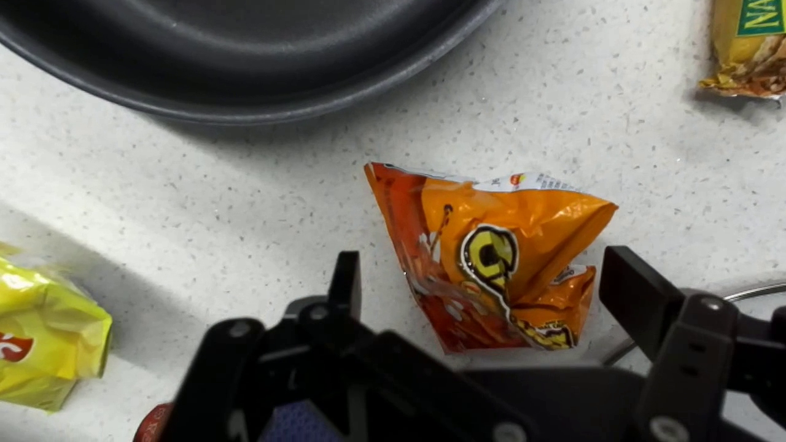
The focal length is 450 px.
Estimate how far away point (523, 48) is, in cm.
21.7
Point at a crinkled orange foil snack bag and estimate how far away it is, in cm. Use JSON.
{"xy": [489, 237], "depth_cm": 18.7}
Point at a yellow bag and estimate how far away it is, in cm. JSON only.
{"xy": [56, 324], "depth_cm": 21.2}
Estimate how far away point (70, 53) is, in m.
0.184
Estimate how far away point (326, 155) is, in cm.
23.9
